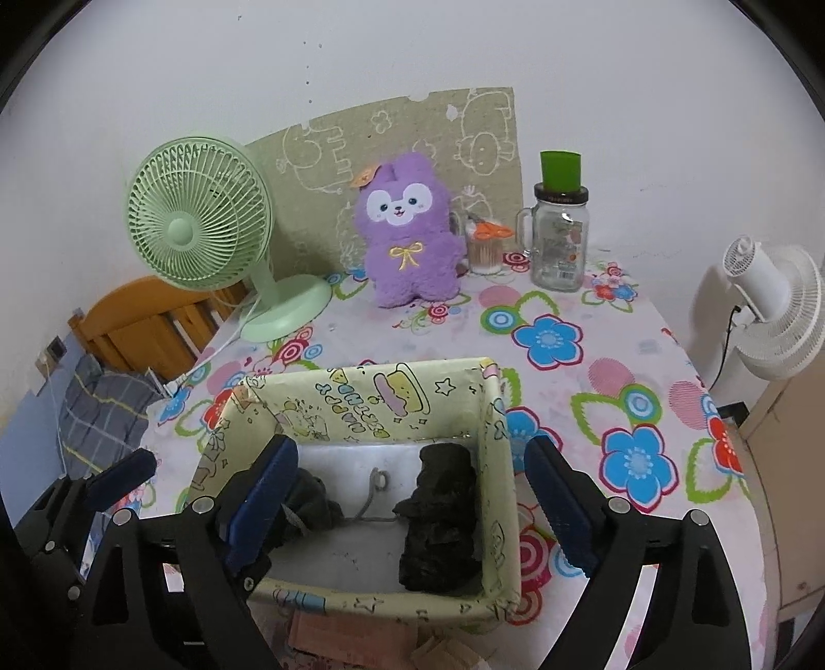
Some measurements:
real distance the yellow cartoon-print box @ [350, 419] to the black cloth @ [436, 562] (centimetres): 12
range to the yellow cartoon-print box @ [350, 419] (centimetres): 24
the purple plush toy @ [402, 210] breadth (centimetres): 12
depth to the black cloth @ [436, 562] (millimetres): 159
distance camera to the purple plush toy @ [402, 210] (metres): 0.39
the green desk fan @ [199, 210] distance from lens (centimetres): 27
